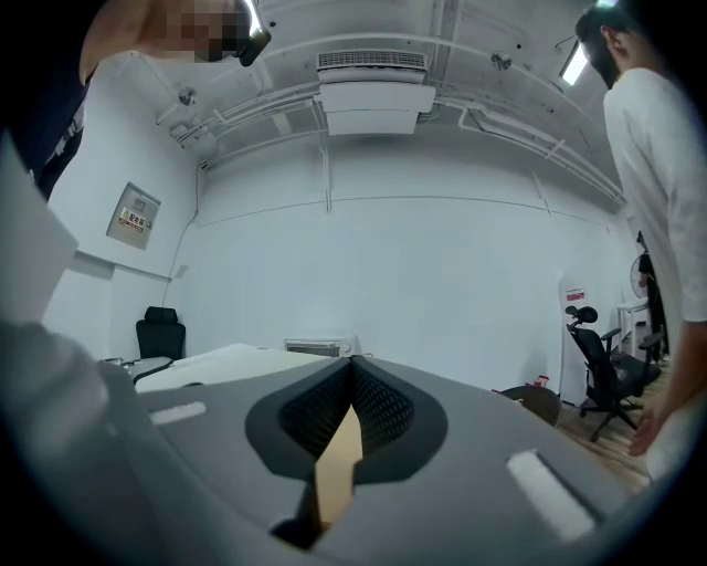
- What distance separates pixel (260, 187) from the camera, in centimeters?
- about 159.0 centimeters
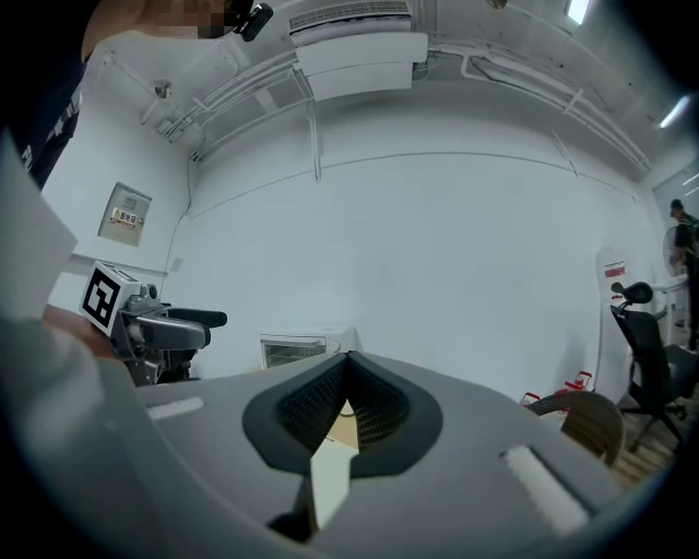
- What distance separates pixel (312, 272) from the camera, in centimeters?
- about 105.2 centimeters
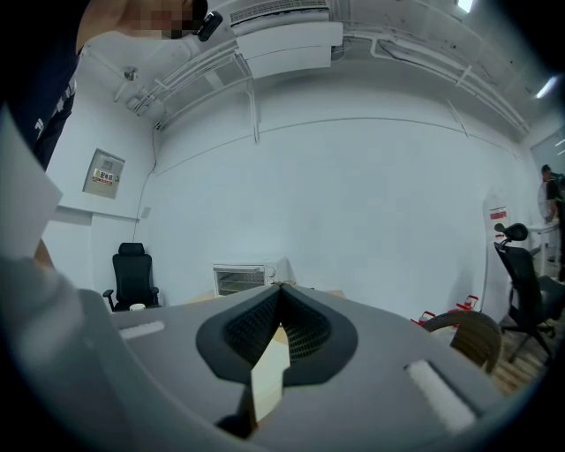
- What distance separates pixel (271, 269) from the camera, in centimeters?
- about 68.3 centimeters
